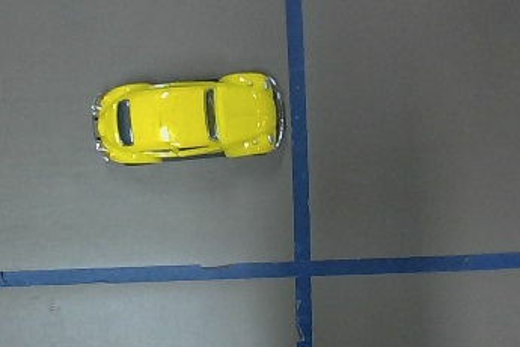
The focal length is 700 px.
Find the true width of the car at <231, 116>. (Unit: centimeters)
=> Best guess: 4.4 centimeters.
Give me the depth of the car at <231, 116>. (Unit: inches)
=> Its depth is about 16.0 inches.
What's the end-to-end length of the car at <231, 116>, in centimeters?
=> Approximately 11.5 centimeters.
